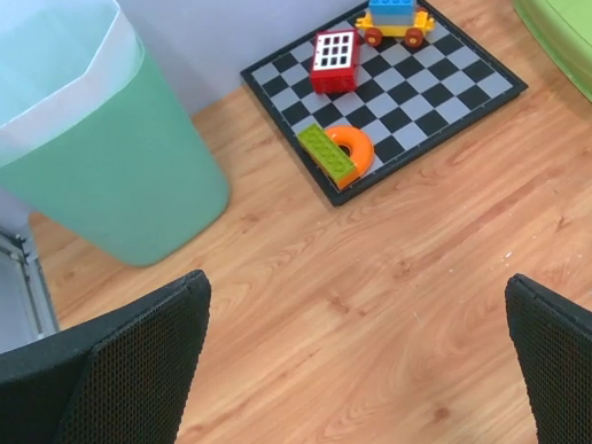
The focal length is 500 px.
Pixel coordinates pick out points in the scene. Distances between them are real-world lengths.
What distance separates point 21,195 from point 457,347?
1.569 feet

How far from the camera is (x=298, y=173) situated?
0.707 m

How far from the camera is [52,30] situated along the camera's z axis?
599 mm

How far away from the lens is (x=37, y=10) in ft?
1.909

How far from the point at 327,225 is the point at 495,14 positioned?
444 mm

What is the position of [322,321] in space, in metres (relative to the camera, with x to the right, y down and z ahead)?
(0.033, 0.118, 0.589)

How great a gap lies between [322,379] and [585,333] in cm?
49.2

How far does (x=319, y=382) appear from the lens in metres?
0.556

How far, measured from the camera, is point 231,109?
808 millimetres

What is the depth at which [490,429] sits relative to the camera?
479mm

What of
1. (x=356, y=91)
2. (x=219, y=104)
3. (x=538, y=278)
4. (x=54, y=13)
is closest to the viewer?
(x=538, y=278)

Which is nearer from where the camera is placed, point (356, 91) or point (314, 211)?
point (314, 211)

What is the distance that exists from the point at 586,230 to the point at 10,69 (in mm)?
692

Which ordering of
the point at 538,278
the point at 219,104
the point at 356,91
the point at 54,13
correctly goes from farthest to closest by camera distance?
the point at 219,104
the point at 356,91
the point at 54,13
the point at 538,278

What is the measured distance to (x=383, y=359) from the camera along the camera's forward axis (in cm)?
54.6

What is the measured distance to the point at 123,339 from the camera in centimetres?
10.0

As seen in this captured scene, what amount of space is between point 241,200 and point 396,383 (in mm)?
332

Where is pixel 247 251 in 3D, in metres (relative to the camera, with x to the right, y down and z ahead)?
(-0.062, 0.039, 0.668)

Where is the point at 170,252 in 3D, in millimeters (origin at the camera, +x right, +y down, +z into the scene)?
(-167, 42, 695)

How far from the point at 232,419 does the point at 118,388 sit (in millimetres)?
505

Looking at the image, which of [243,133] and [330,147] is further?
[243,133]

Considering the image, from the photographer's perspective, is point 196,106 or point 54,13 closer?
point 54,13

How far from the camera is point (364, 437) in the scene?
514mm
